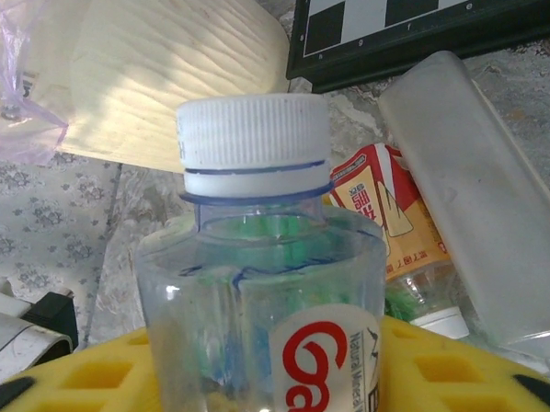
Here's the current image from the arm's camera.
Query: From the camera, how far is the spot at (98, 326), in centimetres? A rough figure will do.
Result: 63 centimetres or so.
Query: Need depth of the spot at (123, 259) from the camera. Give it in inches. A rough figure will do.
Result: Somewhere near 24 inches.
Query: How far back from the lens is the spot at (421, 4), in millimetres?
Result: It's 253 millimetres away.
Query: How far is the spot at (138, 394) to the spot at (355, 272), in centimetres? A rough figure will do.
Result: About 4 centimetres, straight-line.
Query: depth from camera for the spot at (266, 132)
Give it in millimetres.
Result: Roughly 69 millimetres from the viewpoint.
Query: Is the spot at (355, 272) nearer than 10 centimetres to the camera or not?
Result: Yes.
